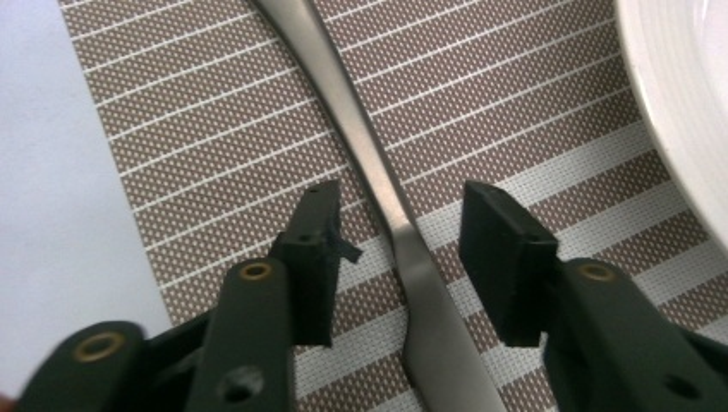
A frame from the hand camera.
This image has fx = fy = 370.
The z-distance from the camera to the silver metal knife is 111mm.
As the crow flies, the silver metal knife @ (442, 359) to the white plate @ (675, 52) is 106mm.
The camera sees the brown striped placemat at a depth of 122mm.
